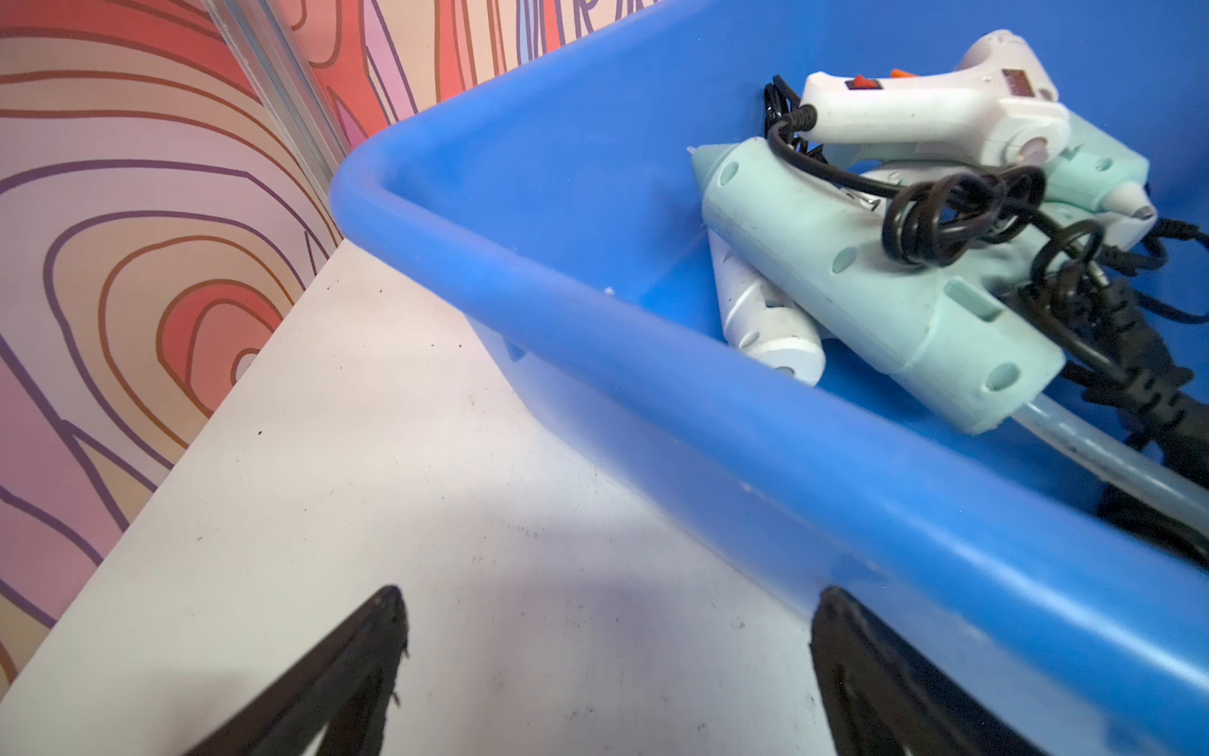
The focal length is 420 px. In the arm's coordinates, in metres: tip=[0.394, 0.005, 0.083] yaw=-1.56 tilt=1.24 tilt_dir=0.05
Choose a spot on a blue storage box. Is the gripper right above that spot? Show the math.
Blue storage box: at (526, 198)
Where the gripper would land: (628, 678)
Error right in the image ≈ -0.034 m
Error up in the image ≈ 0.154 m
Image right, in the arm's axes = (cos(yaw), sin(yaw)) = (cos(-1.56), sin(-1.56)) = (0.011, -1.000)
Image up, in the arm's axes = (-sin(yaw), cos(yaw)) = (1.000, 0.011)
Move = error right × image right + error up × image up = -0.034 × (0.011, -1.000) + 0.154 × (1.000, 0.011) = (0.154, 0.036) m
Target = tip + move = (0.394, 0.005) + (0.154, 0.036) = (0.548, 0.041) m
Length of the move = √(0.154² + 0.036²) = 0.158 m
Lined up (within 0.02 m)? 0.158 ≥ 0.02, so no
